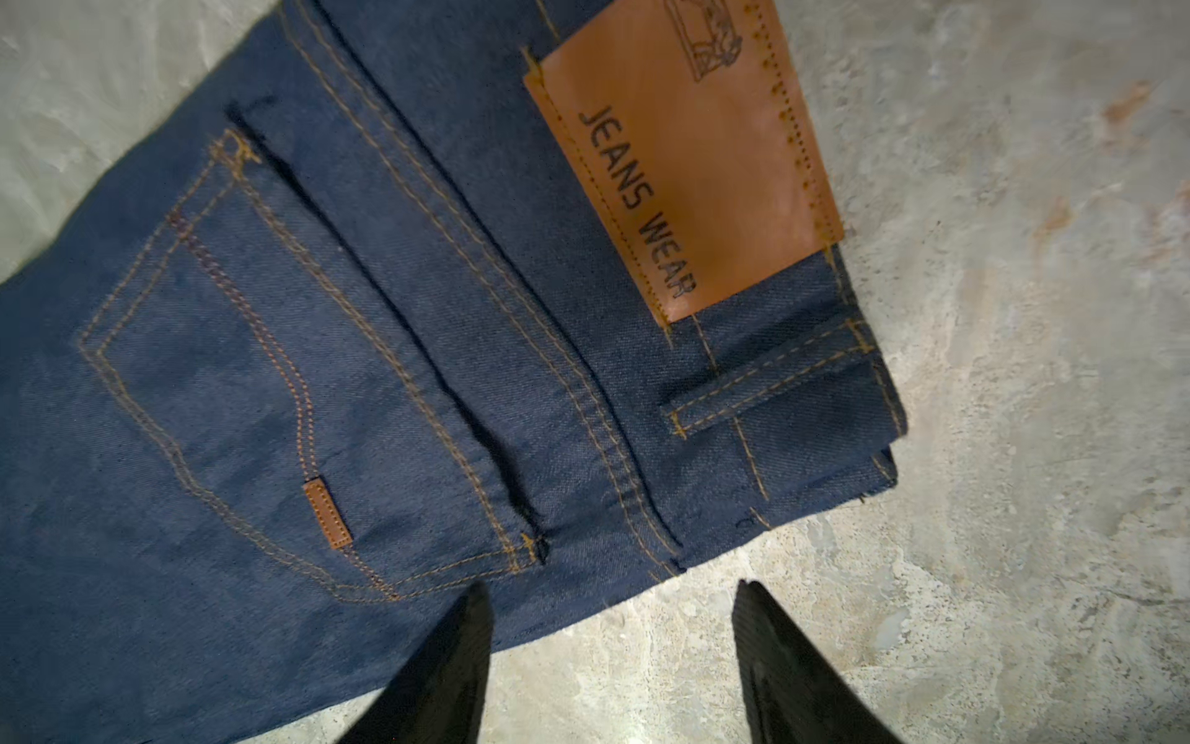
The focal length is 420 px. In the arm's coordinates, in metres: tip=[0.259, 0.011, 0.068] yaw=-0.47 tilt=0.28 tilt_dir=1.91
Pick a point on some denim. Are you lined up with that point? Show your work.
Denim: pixel (332, 292)
Spot straight below the gripper: (635, 486)
Offset right in the image ≈ -0.106 m
Offset up in the image ≈ 0.059 m
Image right, in the arm's axes = (cos(yaw), sin(yaw)) = (cos(-0.47), sin(-0.47)) = (0.892, -0.453)
Image up, in the arm's axes = (-sin(yaw), cos(yaw)) = (0.453, 0.892)
Move = offset right × image right + offset up × image up = -0.106 × (0.892, -0.453) + 0.059 × (0.453, 0.892) = (-0.068, 0.101) m
Target = tip + move = (0.259, 0.011) + (-0.068, 0.101) = (0.191, 0.112) m
Length of the move = √((-0.068)² + 0.101²) = 0.122 m
Lined up (within 0.02 m)? 0.122 ≥ 0.02, so no
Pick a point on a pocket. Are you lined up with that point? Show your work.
Pocket: pixel (245, 345)
Spot straight below the gripper: (635, 486)
Offset right in the image ≈ -0.149 m
Offset up in the image ≈ 0.040 m
Image right, in the arm's axes = (cos(yaw), sin(yaw)) = (cos(-0.47), sin(-0.47)) = (0.892, -0.453)
Image up, in the arm's axes = (-sin(yaw), cos(yaw)) = (0.453, 0.892)
Move = offset right × image right + offset up × image up = -0.149 × (0.892, -0.453) + 0.040 × (0.453, 0.892) = (-0.115, 0.103) m
Target = tip + move = (0.259, 0.011) + (-0.115, 0.103) = (0.144, 0.114) m
Length of the move = √((-0.115)² + 0.103²) = 0.154 m
Lined up (within 0.02 m)? 0.154 ≥ 0.02, so no
